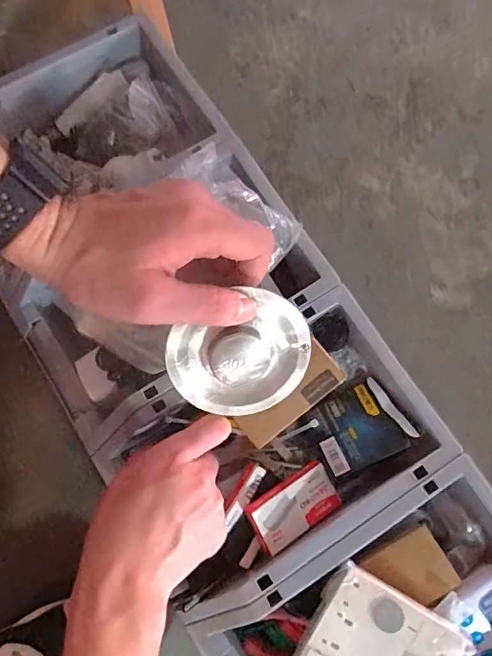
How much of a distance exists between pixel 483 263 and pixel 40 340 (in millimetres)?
454

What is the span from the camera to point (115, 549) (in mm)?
293

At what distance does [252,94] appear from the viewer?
576 mm

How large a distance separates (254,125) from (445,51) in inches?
9.82

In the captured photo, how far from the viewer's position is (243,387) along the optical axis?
0.302 meters

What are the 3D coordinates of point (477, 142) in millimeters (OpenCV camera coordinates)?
(264, -211, 570)

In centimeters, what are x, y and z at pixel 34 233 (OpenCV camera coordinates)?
(-10.2, -4.5, 23.8)

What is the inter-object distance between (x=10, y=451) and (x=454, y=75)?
2.087ft

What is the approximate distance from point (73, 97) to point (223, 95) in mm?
183

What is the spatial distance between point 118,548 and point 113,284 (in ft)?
0.544

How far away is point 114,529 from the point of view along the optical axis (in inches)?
11.78

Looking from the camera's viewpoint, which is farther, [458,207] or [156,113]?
[458,207]

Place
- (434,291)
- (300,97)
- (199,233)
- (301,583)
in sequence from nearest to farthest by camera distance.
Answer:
(199,233), (301,583), (434,291), (300,97)

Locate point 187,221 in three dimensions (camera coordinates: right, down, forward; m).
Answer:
(-0.029, -0.052, 0.241)

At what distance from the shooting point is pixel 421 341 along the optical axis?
50.3 cm

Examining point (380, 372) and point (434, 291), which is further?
point (434, 291)

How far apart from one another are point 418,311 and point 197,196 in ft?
1.092

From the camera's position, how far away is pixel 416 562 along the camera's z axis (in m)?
0.351

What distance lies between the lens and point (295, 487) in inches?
14.27

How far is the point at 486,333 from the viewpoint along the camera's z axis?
20.01 inches

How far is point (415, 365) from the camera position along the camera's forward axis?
0.495 metres

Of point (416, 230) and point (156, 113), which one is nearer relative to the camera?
point (156, 113)

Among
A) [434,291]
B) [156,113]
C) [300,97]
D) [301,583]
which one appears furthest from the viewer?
[300,97]
